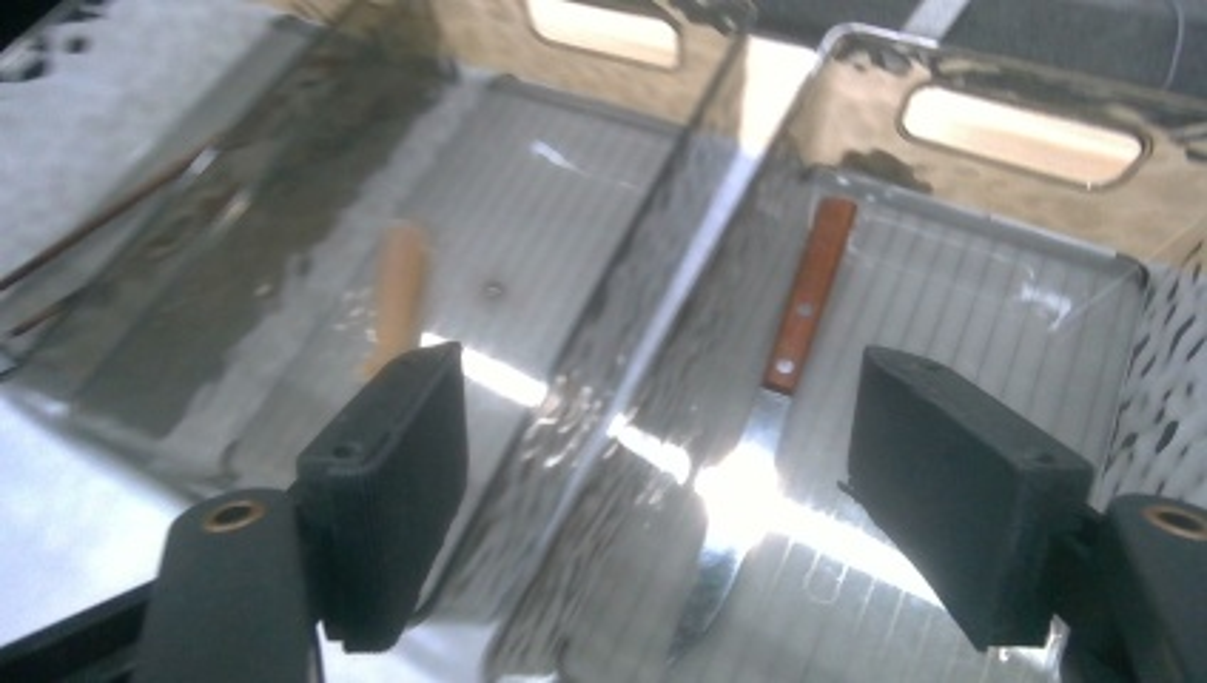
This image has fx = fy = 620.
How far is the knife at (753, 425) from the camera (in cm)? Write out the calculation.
Actual size ~ 19.5 cm
Opposite edges: (688, 649), (817, 206)
Size in pixels = sqrt((817 - 688)**2 + (649 - 206)**2) = 461 px
Distance = focal length * actual size / size in pixels = 620 * 19.5 / 461 = 26.2 cm
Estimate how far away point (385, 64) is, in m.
0.303
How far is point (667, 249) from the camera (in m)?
0.256
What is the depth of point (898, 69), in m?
0.244
